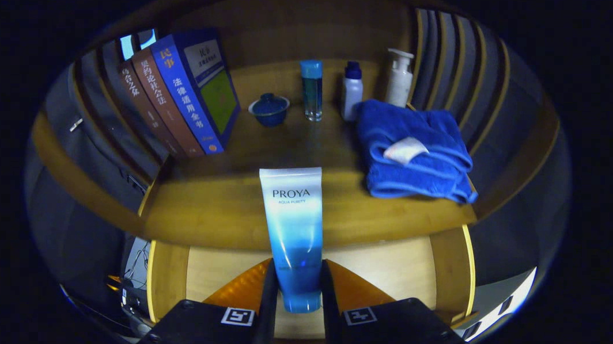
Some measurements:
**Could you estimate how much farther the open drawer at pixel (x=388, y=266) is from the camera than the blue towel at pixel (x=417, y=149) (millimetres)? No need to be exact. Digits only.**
76

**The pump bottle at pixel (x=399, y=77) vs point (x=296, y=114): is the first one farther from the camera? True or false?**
False.

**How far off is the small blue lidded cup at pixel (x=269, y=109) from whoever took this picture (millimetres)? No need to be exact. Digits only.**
314

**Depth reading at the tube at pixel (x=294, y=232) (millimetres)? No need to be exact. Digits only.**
106

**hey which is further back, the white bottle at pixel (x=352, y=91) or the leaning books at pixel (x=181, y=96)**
white bottle

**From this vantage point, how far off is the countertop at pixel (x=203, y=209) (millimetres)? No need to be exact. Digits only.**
238

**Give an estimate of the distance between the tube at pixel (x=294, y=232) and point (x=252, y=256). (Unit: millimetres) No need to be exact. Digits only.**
243

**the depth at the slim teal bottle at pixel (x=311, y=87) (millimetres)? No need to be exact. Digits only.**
296

